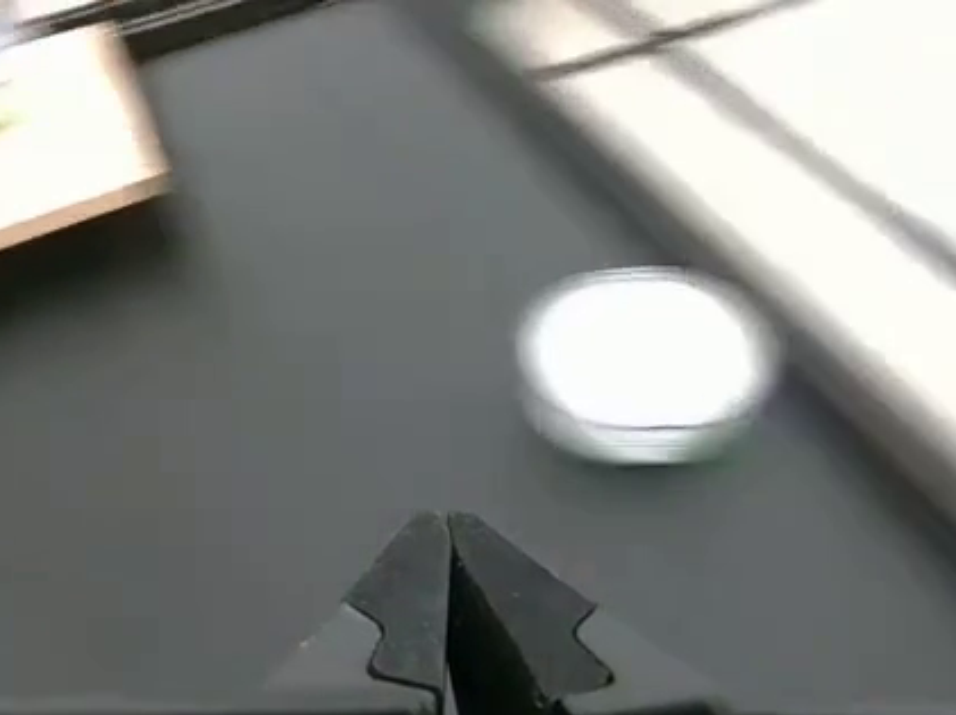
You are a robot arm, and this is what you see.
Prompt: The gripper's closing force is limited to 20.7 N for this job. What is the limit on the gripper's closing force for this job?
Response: 20.7 N

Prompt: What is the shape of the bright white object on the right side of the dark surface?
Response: Round, like a disc

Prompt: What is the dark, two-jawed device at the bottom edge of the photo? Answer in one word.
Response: Gripper

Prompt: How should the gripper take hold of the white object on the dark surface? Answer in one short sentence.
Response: Open the jaws and grip it gently by its rim, keeping it level.

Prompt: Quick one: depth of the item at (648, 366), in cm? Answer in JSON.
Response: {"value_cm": 29.3}

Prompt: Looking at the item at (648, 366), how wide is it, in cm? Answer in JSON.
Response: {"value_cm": 11.4}

